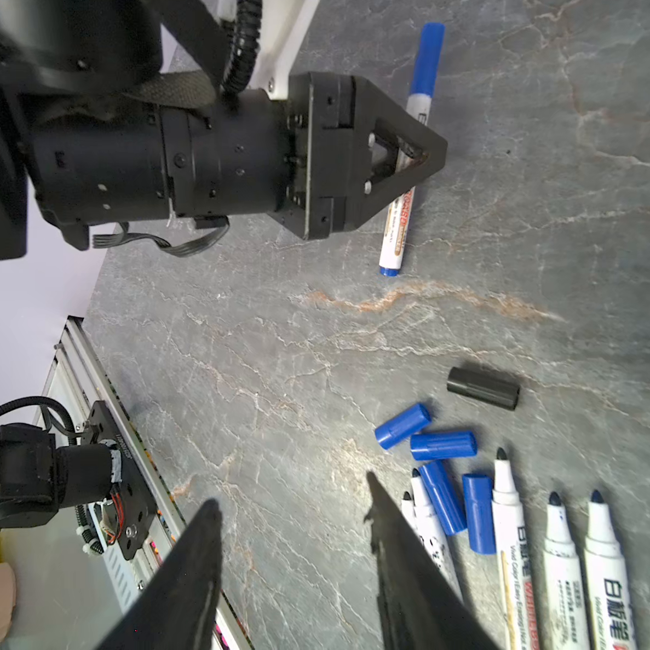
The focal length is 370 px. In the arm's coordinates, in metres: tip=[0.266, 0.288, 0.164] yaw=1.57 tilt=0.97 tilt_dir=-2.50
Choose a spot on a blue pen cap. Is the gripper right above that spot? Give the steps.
Blue pen cap: at (435, 477)
Spot straight below the gripper: (470, 460)
Gap right in the image ~ -0.016 m
Gap up in the image ~ -0.009 m
Image right, in the arm's axes = (cos(yaw), sin(yaw)) = (cos(1.57), sin(1.57)) = (0.001, 1.000)
Image up, in the arm's axes = (-sin(yaw), cos(yaw)) = (-1.000, 0.001)
Move = gap right * image right + gap up * image up = -0.016 * (0.001, 1.000) + (-0.009) * (-1.000, 0.001) = (0.009, -0.016) m
Goal = tip + move = (0.266, 0.288) + (0.009, -0.016) = (0.275, 0.272) m
Distance to move = sqrt(0.009**2 + (-0.016)**2) = 0.018 m
Lined up (within 0.02 m)? 0.018 < 0.02, so yes
